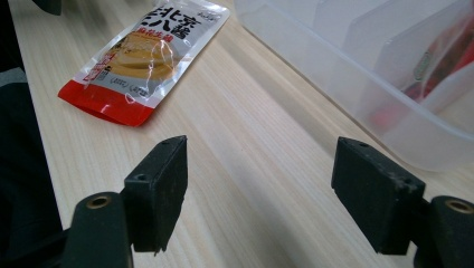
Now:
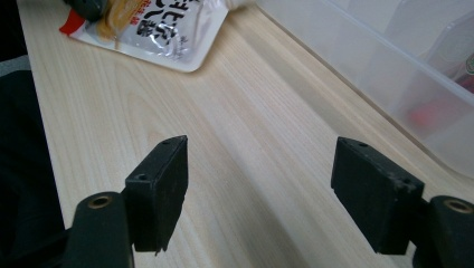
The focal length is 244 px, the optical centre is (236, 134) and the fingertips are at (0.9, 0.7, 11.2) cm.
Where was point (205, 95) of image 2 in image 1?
[192, 103]
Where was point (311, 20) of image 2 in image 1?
[284, 36]
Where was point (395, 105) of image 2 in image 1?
[357, 109]
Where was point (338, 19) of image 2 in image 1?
[305, 35]
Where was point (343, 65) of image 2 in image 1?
[314, 75]
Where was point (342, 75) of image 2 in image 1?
[314, 83]
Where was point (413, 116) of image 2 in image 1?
[373, 118]
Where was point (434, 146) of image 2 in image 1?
[390, 143]
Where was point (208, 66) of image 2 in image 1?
[194, 77]
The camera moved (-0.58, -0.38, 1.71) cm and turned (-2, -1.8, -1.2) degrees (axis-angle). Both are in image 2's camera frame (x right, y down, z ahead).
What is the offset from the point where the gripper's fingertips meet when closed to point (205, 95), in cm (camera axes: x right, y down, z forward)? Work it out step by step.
In image 1: (192, 103)
Lens distortion: small
With the camera's turn undone = (192, 103) rotated by (2, 1.8, 1.2) degrees = (200, 94)
Parallax in x = 200 - 205 = -5 px, too small to triangulate
Depth ~ 17.7 cm
Right of the camera = (x - centre x) * depth / focal length = (205 - 236) * 17.7 / 244 = -2.2 cm
Down from the camera = (y - centre y) * depth / focal length = (95 - 134) * 17.7 / 244 = -2.8 cm
Offset = (right, down, depth) - fingertips = (-2.2, -2.8, 17.7) - (0.9, 0.7, 11.2) = (-3.1, -3.5, 6.5) cm
Would closing now pinch that exact spot? no
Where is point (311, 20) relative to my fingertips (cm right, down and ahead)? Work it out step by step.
In image 1: (284, 36)
Lens distortion: small
With the camera's turn undone = (284, 36) rotated by (2, 1.8, 1.2) degrees = (295, 26)
Parallax in x = 295 - 311 = -16 px
Pixels from centre = 295 - 236 = 59 px
Depth = (focal length * move right - pixels from centre * move ahead) / parallax = (244 * (-0.58) - 59 * 1.71) / (-16) = (-141.52 - 100.89) / (-16) = -242.41 / (-16) = 15.2 cm
Right of the camera = (x - centre x) * depth / focal length = (311 - 236) * 15.2 / 244 = 4.7 cm
Down from the camera = (y - centre y) * depth / focal length = (20 - 134) * 15.2 / 244 = -7.1 cm
Offset = (right, down, depth) - fingertips = (4.7, -7.1, 15.2) - (0.9, 0.7, 11.2) = (3.8, -7.8, 4.0) cm
Would closing now pinch that exact spot? no
